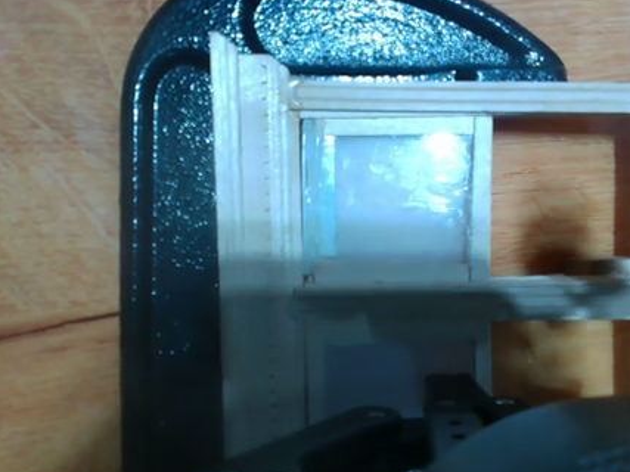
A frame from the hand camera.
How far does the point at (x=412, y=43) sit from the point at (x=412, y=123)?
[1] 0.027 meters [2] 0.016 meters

1

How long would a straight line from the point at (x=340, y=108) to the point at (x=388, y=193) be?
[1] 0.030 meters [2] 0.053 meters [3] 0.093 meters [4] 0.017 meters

1

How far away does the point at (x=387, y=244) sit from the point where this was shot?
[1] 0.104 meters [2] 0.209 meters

2

